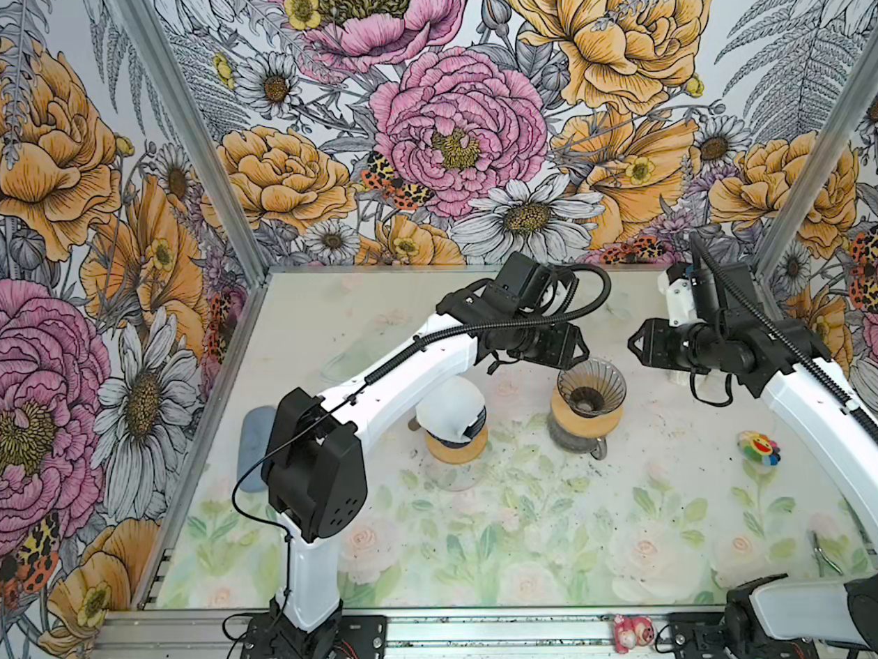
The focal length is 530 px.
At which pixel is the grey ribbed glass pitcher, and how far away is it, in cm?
(567, 440), 92.6 cm
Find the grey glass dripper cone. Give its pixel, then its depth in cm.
(596, 388), 89.5 cm
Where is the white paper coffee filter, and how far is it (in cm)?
(458, 402), 80.7 cm
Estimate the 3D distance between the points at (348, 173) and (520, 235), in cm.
39.5
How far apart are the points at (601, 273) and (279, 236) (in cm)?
82.5
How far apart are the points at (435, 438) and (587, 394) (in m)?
0.287
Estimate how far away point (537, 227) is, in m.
1.196
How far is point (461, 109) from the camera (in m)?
0.981
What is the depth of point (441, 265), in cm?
128.0
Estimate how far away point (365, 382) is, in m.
0.524
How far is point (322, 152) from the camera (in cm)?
104.9
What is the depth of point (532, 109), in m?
0.983
